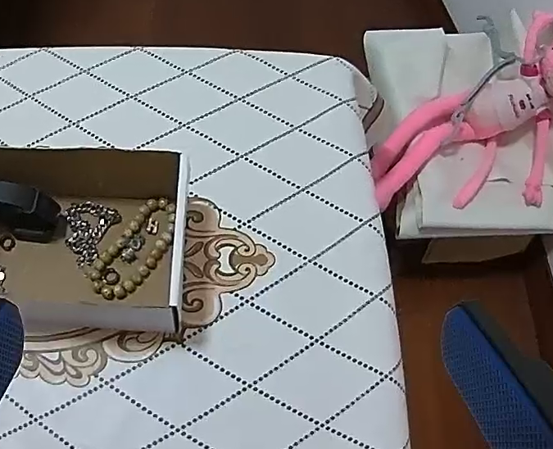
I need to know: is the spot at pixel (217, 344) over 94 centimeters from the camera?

no

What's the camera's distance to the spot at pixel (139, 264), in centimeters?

about 39.4 centimeters

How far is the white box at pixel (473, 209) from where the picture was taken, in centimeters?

about 75.8 centimeters

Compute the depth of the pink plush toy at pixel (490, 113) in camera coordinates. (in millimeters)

about 795 millimeters

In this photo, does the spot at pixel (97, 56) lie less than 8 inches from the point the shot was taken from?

no

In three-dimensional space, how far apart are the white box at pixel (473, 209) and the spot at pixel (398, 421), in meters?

about 0.477 meters

